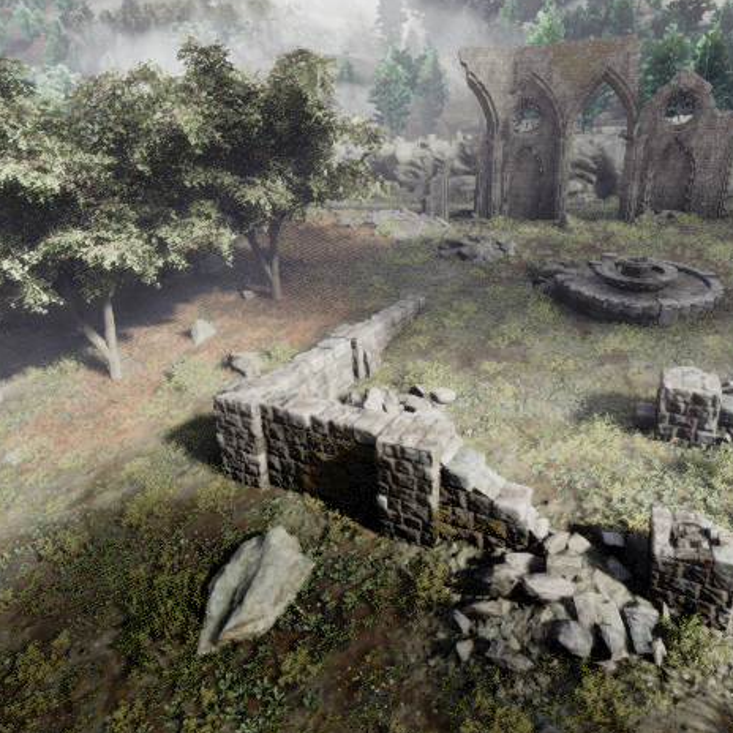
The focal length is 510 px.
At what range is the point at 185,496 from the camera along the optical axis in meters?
13.5

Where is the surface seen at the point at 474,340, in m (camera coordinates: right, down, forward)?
(4.02, -1.00, 18.35)

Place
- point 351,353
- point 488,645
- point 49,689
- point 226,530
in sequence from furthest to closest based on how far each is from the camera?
point 351,353 → point 226,530 → point 49,689 → point 488,645

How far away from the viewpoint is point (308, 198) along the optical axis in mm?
21555

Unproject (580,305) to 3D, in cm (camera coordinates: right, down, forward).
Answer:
(831, -239, 1891)

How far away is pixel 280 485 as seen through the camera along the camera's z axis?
1330cm

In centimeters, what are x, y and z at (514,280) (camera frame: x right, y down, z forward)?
(678, -397, 2246)

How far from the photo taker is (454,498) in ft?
35.0

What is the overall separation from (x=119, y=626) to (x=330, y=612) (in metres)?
4.13

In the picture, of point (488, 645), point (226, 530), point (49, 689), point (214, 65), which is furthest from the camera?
point (214, 65)

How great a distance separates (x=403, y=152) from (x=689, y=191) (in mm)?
27525

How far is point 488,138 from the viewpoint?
2976cm

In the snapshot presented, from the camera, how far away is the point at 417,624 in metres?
9.68

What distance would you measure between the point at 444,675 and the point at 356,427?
483 cm

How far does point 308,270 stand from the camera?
84.4 feet

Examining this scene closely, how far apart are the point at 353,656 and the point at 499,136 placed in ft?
95.1

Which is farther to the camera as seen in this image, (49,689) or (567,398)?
(567,398)

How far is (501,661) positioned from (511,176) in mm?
28444

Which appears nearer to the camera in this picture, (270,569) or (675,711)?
(675,711)

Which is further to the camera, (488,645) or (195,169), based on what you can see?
(195,169)

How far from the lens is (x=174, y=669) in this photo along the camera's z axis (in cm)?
974

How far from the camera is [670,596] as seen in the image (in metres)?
8.77

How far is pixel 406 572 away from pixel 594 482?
4996 mm
